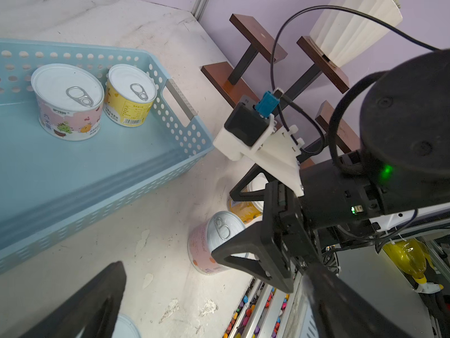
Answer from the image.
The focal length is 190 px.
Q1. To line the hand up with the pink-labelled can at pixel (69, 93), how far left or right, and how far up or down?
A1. 8 inches left; 2 inches up.

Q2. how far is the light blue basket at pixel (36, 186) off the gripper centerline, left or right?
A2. 9 inches left.

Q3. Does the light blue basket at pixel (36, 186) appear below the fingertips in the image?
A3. No.

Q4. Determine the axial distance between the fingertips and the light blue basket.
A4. 5 inches.

